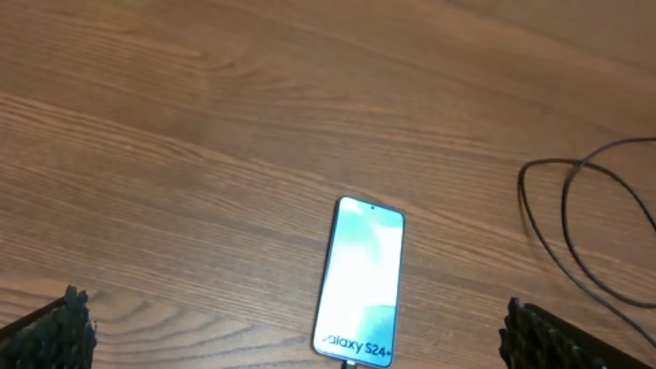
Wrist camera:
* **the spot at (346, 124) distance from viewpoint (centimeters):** 52
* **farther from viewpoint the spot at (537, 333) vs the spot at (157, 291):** spot at (157, 291)
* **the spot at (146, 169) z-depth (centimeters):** 42
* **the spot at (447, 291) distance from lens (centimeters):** 46
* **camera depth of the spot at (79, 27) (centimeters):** 46
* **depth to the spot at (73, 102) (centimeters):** 42
